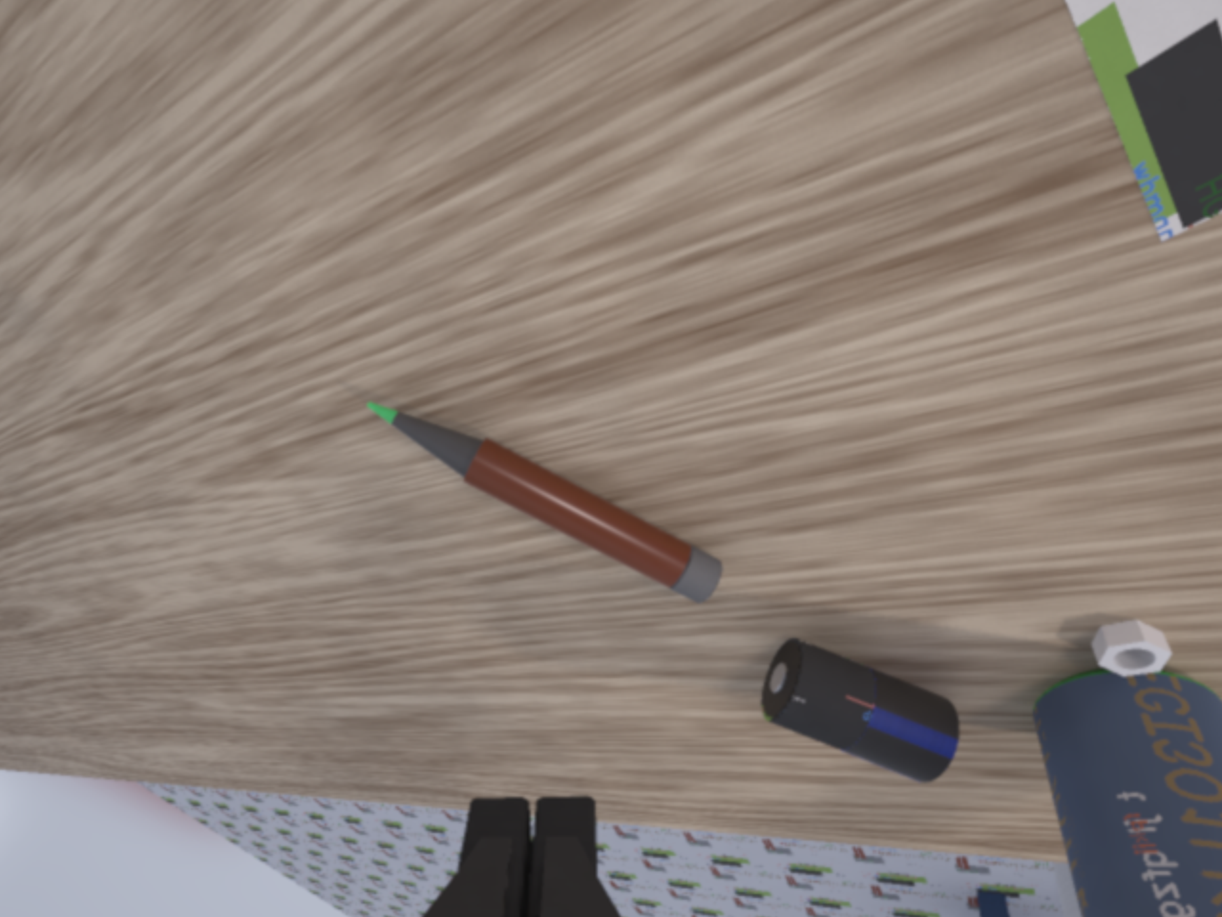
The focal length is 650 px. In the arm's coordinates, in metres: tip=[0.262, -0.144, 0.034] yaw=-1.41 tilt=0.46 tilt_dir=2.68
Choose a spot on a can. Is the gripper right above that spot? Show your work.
Can: at (1161, 843)
Going straight down, the gripper lands at: (655, 442)
Gap right in the image ≈ 0.156 m
Gap up in the image ≈ -0.061 m
Image right, in the arm's axes = (cos(yaw), sin(yaw)) = (cos(-1.41), sin(-1.41)) = (0.160, -0.987)
Image up, in the arm's axes = (-sin(yaw), cos(yaw)) = (0.987, 0.160)
Move = gap right × image right + gap up × image up = 0.156 × (0.160, -0.987) + (-0.061) × (0.987, 0.160) = (-0.035, -0.164) m
New position = tip + move = (0.262, -0.144) + (-0.035, -0.164) = (0.227, -0.308) m
Distance to move = √((-0.035)² + (-0.164)²) = 0.168 m
Lined up (within 0.02 m)? 0.168 ≥ 0.02, so no
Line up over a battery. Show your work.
Battery: at (860, 711)
Going straight down, the gripper lands at: (655, 442)
Gap right in the image ≈ 0.084 m
Gap up in the image ≈ -0.082 m
Image right, in the arm's axes = (cos(yaw), sin(yaw)) = (cos(-1.41), sin(-1.41)) = (0.160, -0.987)
Image up, in the arm's axes = (-sin(yaw), cos(yaw)) = (0.987, 0.160)
Move = gap right × image right + gap up × image up = 0.084 × (0.160, -0.987) + (-0.082) × (0.987, 0.160) = (-0.067, -0.096) m
New position = tip + move = (0.262, -0.144) + (-0.067, -0.096) = (0.195, -0.240) m
Distance to move = √((-0.067)² + (-0.096)²) = 0.117 m
Lined up before moving (within 0.02 m)? 0.117 ≥ 0.02, so no
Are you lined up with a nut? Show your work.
Nut: at (1137, 639)
Going straight down, the gripper lands at: (655, 442)
Gap right in the image ≈ 0.154 m
Gap up in the image ≈ -0.039 m
Image right, in the arm's axes = (cos(yaw), sin(yaw)) = (cos(-1.41), sin(-1.41)) = (0.160, -0.987)
Image up, in the arm's axes = (-sin(yaw), cos(yaw)) = (0.987, 0.160)
Move = gap right × image right + gap up × image up = 0.154 × (0.160, -0.987) + (-0.039) × (0.987, 0.160) = (-0.014, -0.158) m
New position = tip + move = (0.262, -0.144) + (-0.014, -0.158) = (0.248, -0.302) m
Distance to move = √((-0.014)² + (-0.158)²) = 0.159 m
Lined up (within 0.02 m)? 0.159 ≥ 0.02, so no
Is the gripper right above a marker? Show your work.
Marker: at (566, 507)
Going straight down, the gripper lands at: (655, 442)
Gap right in the image ≈ -0.026 m
Gap up in the image ≈ -0.021 m
Image right, in the arm's axes = (cos(yaw), sin(yaw)) = (cos(-1.41), sin(-1.41)) = (0.160, -0.987)
Image up, in the arm's axes = (-sin(yaw), cos(yaw)) = (0.987, 0.160)
Move = gap right × image right + gap up × image up = -0.026 × (0.160, -0.987) + (-0.021) × (0.987, 0.160) = (-0.025, 0.022) m
New position = tip + move = (0.262, -0.144) + (-0.025, 0.022) = (0.237, -0.122) m
Distance to move = √((-0.025)² + 0.022²) = 0.033 m
Lined up (within 0.02 m)? 0.033 ≥ 0.02, so no
